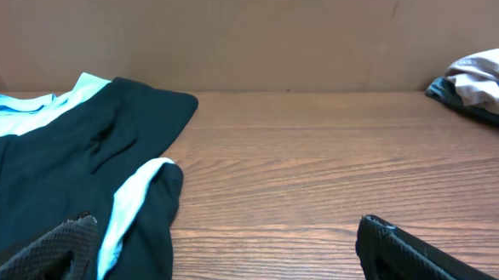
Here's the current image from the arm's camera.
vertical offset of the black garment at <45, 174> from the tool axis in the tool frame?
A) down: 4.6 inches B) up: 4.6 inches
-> A
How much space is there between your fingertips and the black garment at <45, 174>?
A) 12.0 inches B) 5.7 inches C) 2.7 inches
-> A
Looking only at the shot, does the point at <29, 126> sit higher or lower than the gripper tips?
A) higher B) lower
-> A
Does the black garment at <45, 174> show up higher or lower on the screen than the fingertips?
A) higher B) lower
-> A
